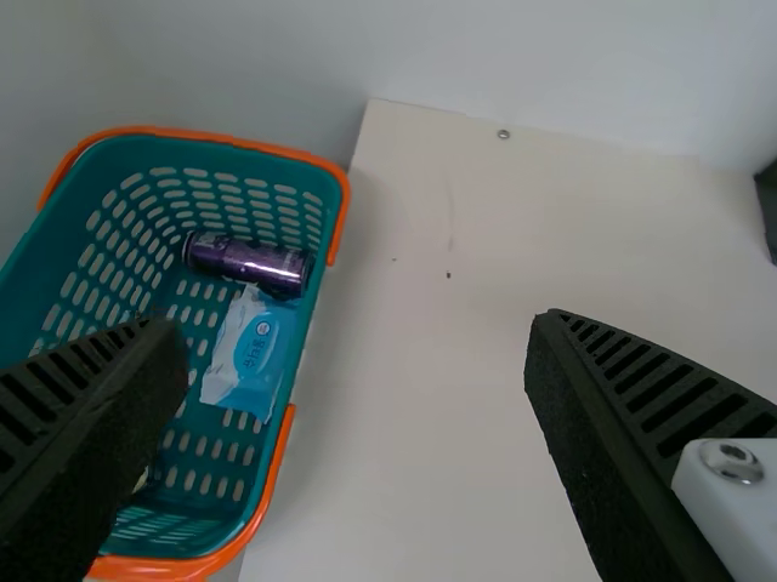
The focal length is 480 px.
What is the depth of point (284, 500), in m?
0.39
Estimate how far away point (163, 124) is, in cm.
69.5
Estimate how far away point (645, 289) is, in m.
0.50
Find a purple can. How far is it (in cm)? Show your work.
Pixel: (247, 262)
Opposite edges: (243, 282), (252, 240)
Size in pixels = √((252 − 243)² + (282 − 240)²) = 43 px
Physical size ≈ 5.5 cm
Depth = focal length × physical size / size in pixels = 480 × 5.5 / 43 = 61.4 cm
